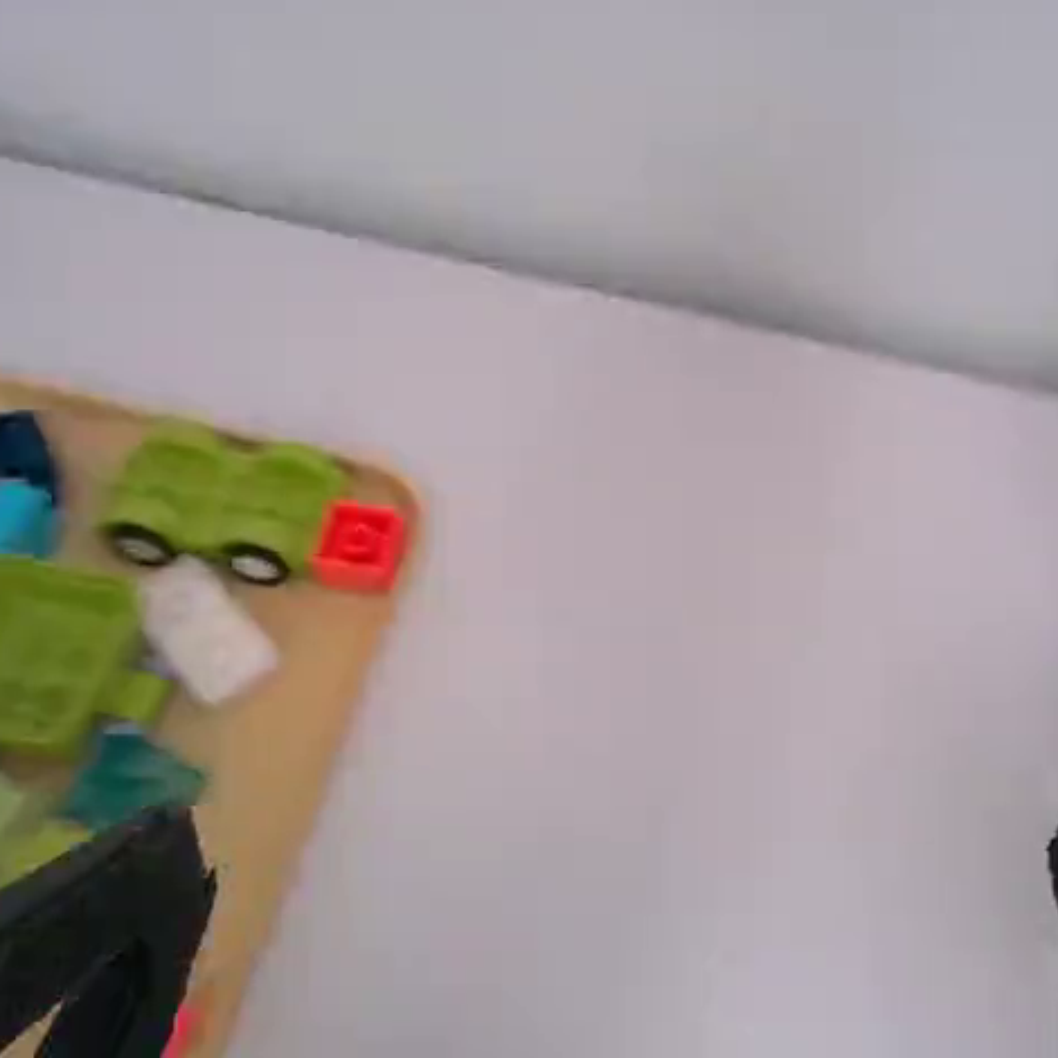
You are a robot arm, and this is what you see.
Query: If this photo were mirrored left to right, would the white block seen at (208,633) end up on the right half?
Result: Yes
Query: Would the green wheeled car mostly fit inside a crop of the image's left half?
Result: Yes
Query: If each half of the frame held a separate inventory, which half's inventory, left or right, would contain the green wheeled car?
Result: Left
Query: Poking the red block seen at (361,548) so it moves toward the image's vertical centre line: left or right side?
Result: Left
